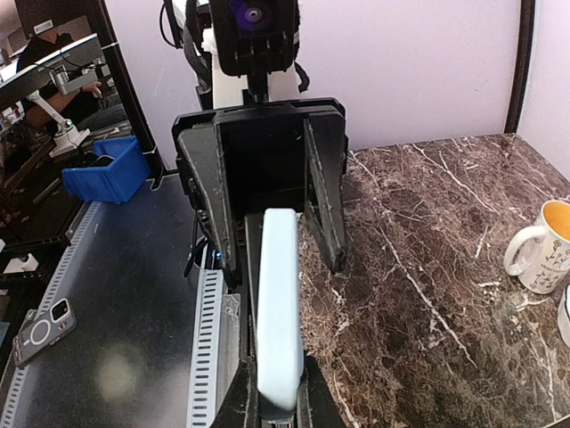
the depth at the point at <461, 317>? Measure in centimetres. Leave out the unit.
35.2
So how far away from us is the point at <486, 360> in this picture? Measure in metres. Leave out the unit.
0.297
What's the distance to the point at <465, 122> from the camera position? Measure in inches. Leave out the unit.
28.1
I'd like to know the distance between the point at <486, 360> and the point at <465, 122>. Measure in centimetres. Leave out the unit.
65.9
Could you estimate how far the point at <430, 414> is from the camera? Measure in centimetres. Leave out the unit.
27.1
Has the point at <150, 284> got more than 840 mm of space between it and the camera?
Nope.
